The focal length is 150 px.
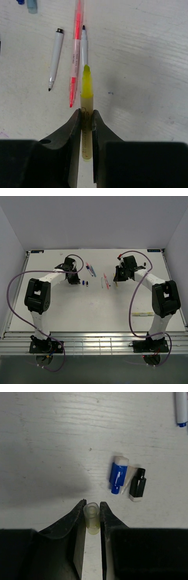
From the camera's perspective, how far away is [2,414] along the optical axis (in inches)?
4.73

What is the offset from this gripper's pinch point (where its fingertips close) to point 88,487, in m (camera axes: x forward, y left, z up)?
(0.019, 0.006, 0.017)

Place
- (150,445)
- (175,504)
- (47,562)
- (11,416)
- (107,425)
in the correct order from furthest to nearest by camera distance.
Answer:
1. (175,504)
2. (150,445)
3. (107,425)
4. (11,416)
5. (47,562)

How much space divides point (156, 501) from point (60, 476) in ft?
0.437

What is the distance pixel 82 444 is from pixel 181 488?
0.154 m

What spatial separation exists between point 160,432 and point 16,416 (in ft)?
0.461

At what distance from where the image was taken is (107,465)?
0.536ft

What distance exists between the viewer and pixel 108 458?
0.528 feet

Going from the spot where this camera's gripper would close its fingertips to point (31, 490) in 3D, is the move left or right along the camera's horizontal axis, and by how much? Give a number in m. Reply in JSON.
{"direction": "left", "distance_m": 0.061}

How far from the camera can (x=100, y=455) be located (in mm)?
157

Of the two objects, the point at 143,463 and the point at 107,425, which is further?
the point at 143,463

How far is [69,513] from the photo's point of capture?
11.0cm

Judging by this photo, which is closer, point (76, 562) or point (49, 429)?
point (76, 562)

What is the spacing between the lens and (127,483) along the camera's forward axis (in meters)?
0.179

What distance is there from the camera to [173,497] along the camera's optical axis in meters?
0.214

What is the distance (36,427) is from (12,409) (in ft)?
0.067

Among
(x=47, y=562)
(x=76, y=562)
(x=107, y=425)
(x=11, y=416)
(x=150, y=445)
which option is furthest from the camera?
(x=150, y=445)

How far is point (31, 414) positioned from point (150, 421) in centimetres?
11.3

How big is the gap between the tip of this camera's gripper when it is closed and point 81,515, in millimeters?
44

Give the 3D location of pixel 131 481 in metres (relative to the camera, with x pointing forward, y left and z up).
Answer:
(0.180, -0.044, 0.006)

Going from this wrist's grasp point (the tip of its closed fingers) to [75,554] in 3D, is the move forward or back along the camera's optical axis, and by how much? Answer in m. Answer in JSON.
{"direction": "back", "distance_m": 0.071}

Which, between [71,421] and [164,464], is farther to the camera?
[164,464]

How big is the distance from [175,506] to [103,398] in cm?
18.0

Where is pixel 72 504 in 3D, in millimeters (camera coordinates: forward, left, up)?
(171, 24, -21)

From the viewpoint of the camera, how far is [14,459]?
136 mm

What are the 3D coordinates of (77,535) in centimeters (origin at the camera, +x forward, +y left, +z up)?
(8.4, 0.9, -2.7)

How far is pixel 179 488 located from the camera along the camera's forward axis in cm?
21.1
